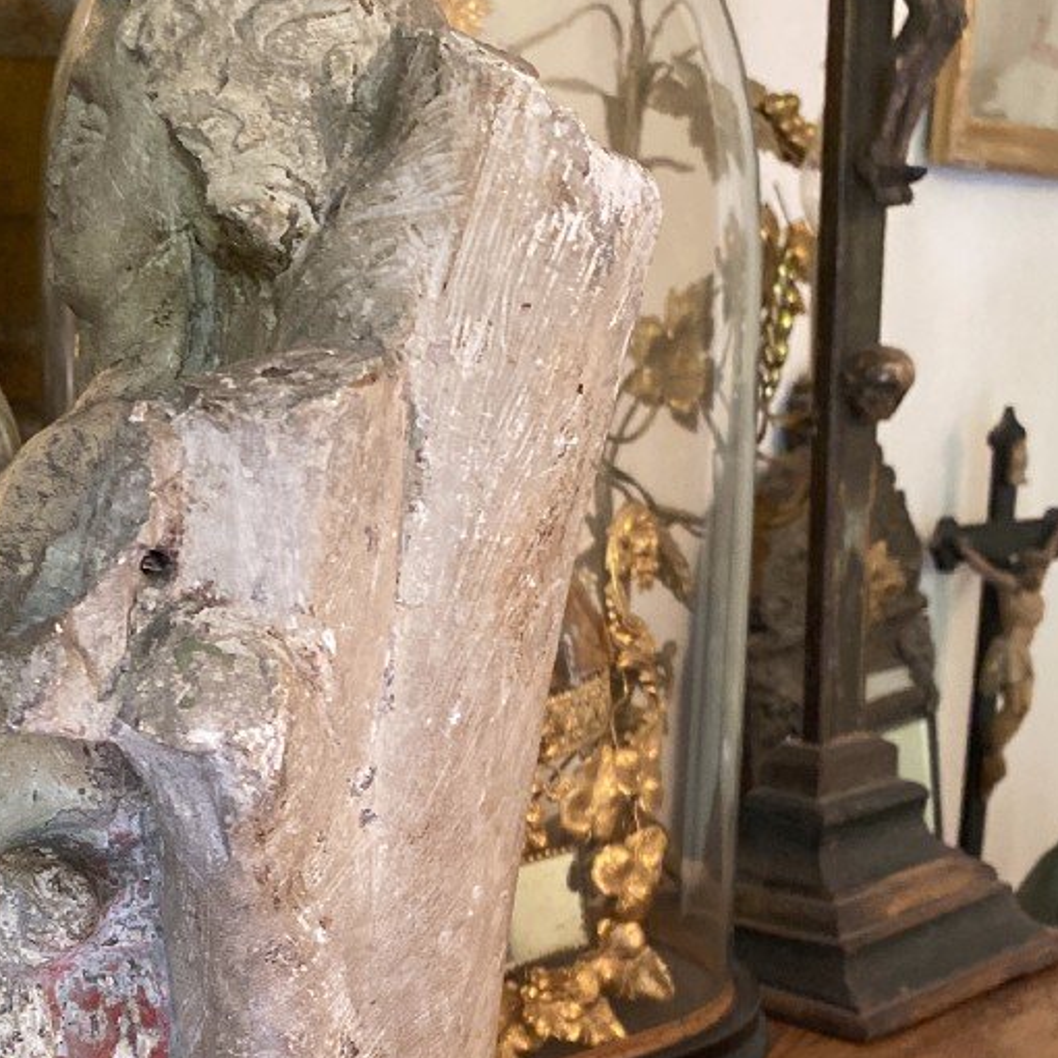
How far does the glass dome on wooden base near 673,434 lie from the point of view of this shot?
approx. 95.3 cm
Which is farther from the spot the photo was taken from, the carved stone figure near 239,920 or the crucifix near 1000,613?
the crucifix
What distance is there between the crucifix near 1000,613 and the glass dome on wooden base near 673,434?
approx. 63.4 cm
